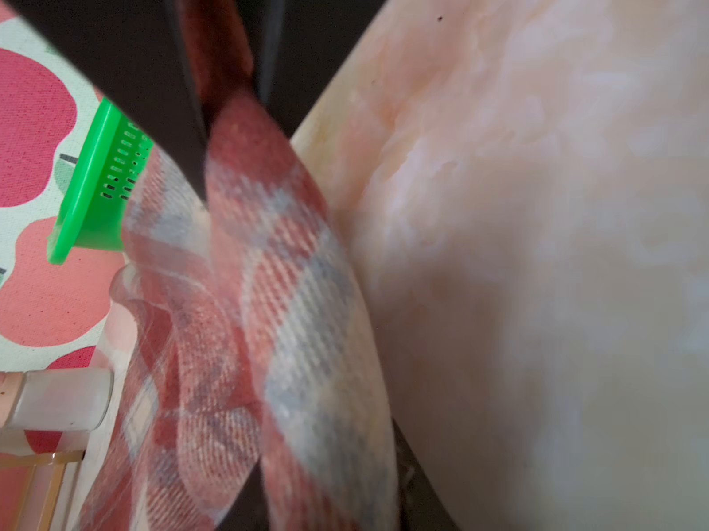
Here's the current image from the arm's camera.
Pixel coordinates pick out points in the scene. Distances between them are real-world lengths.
What's the spatial distance between the spot at pixel (x=668, y=494) and the spot at pixel (x=416, y=494)? -> 56 millimetres
Guess how far the spot at pixel (x=416, y=494) is from the lens. -> 65 millimetres
Please report the distance between the lens and the spot at pixel (x=668, y=494). -> 70 millimetres
The spot at pixel (x=656, y=161) or the spot at pixel (x=417, y=94), which one's closer? -> the spot at pixel (x=656, y=161)
Compare the depth of the spot at pixel (x=428, y=267) and the spot at pixel (x=657, y=172); which is closer to the camera? -> the spot at pixel (x=657, y=172)
Compute the depth of the spot at pixel (x=438, y=174) in camera coordinates. -> 128 millimetres
Distance of the spot at pixel (x=656, y=161) relative to the spot at pixel (x=657, y=172)? -> 3 millimetres
